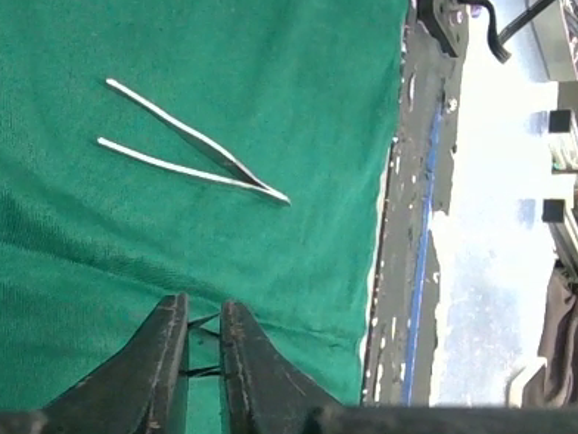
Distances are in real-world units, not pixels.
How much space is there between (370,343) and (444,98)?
17.9cm

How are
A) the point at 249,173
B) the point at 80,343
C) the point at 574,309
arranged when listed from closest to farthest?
1. the point at 80,343
2. the point at 249,173
3. the point at 574,309

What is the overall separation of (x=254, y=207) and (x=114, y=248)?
0.074 metres

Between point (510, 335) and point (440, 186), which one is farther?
point (510, 335)

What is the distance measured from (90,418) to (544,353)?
955mm

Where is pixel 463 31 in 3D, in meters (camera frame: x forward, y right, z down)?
(0.453, 0.116, -0.125)

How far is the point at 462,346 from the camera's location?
495 millimetres

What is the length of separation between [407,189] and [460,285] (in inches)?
5.39

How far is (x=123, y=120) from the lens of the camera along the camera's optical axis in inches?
6.57

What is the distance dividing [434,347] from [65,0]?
347 mm

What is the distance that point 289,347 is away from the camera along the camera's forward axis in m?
0.251

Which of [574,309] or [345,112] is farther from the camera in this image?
[574,309]

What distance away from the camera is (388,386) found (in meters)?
0.366

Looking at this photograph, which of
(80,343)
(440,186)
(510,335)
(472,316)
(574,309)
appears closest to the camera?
(80,343)

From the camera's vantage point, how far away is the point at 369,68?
0.319m

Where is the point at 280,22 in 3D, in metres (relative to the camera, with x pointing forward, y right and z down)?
(0.242, -0.004, -0.072)

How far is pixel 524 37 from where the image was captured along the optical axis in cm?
69.1

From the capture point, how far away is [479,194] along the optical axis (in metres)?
0.530

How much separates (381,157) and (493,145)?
0.271 m

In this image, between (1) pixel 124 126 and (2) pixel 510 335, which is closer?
(1) pixel 124 126

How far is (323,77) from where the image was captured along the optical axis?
0.904ft

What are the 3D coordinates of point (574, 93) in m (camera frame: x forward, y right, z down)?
(1.790, 0.744, -0.323)

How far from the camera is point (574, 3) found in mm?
758
